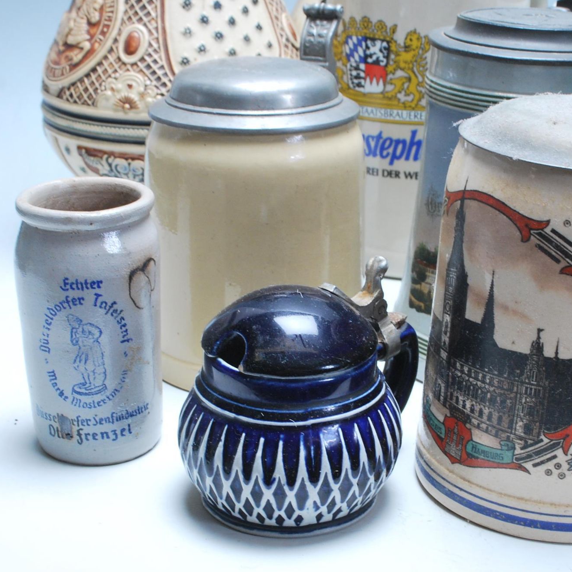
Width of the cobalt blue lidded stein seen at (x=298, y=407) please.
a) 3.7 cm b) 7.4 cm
b
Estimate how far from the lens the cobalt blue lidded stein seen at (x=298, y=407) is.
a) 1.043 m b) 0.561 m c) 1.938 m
b
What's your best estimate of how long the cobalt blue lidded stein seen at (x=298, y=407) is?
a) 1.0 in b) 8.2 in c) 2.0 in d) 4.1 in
d
